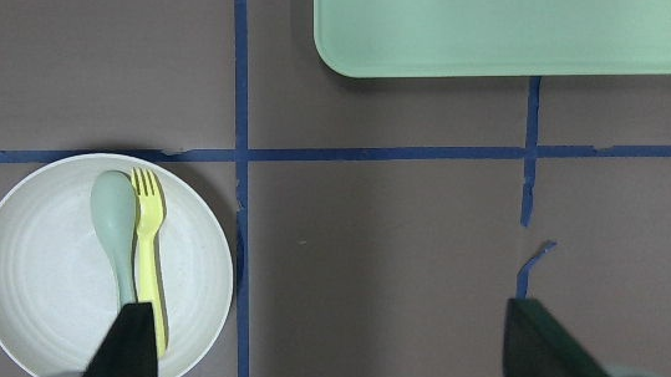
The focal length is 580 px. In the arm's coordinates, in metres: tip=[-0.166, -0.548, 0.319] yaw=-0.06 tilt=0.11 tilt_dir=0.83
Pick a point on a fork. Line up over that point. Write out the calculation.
Fork: pixel (145, 179)
Where the gripper would land: (281, 175)
Error right in the picture: about -0.108 m
Error up in the picture: about 0.002 m
Picture right, in the arm's axes = (cos(yaw), sin(yaw)) = (cos(-0.06), sin(-0.06)) = (0.998, -0.060)
Picture up, in the arm's axes = (-sin(yaw), cos(yaw)) = (0.060, 0.998)
Move = error right * picture right + error up * picture up = -0.108 * (0.998, -0.060) + 0.002 * (0.060, 0.998) = (-0.108, 0.008) m
Target = tip + move = (-0.166, -0.548) + (-0.108, 0.008) = (-0.274, -0.540) m
Distance to move = sqrt((-0.108)^2 + 0.008^2) = 0.108 m
Lined up already (within 0.02 m)? 0.108 >= 0.02, so no
